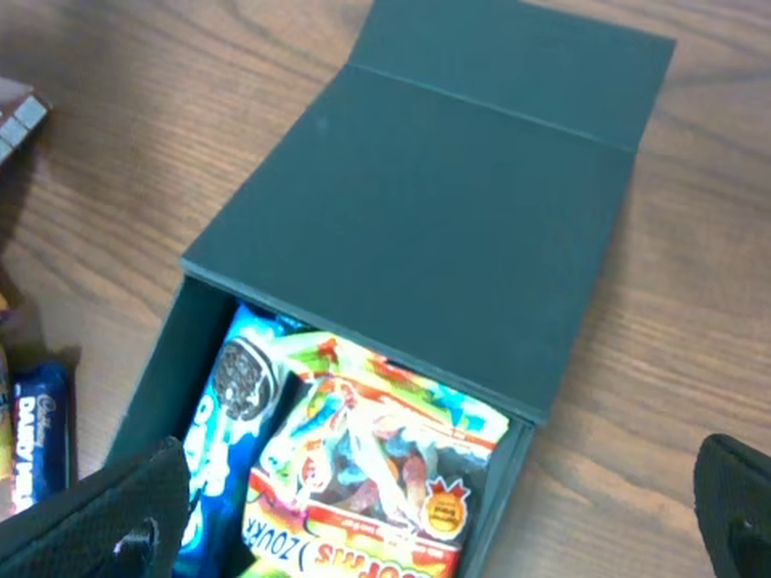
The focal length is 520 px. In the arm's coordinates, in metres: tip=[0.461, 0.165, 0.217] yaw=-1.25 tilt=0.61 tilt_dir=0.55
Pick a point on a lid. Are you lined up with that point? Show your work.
Lid: at (455, 191)
Where the gripper would land if lowered vertically: (490, 408)
Offset right in the image: about -0.019 m
Offset up in the image: about 0.121 m
Image right, in the arm's axes = (cos(yaw), sin(yaw)) = (cos(-1.25), sin(-1.25)) = (0.315, -0.949)
Image up, in the arm's axes = (-sin(yaw), cos(yaw)) = (0.949, 0.315)
Move = offset right * image right + offset up * image up = -0.019 * (0.315, -0.949) + 0.121 * (0.949, 0.315) = (0.109, 0.056) m
Goal = tip + move = (0.461, 0.165) + (0.109, 0.056) = (0.570, 0.221) m
Distance to move = sqrt(0.109^2 + 0.056^2) = 0.123 m
Lined up (within 0.02 m)? 0.123 >= 0.02, so no
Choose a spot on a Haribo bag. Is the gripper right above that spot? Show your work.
Haribo bag: at (375, 466)
Where the gripper would land if lowered vertically: (490, 408)
Offset right in the image: about -0.067 m
Offset up in the image: about -0.034 m
Image right, in the arm's axes = (cos(yaw), sin(yaw)) = (cos(-1.25), sin(-1.25)) = (0.315, -0.949)
Image up, in the arm's axes = (-sin(yaw), cos(yaw)) = (0.949, 0.315)
Move = offset right * image right + offset up * image up = -0.067 * (0.315, -0.949) + (-0.034) * (0.949, 0.315) = (-0.053, 0.053) m
Goal = tip + move = (0.461, 0.165) + (-0.053, 0.053) = (0.408, 0.218) m
Distance to move = sqrt((-0.053)^2 + 0.053^2) = 0.075 m
Lined up (within 0.02 m)? 0.075 >= 0.02, so no
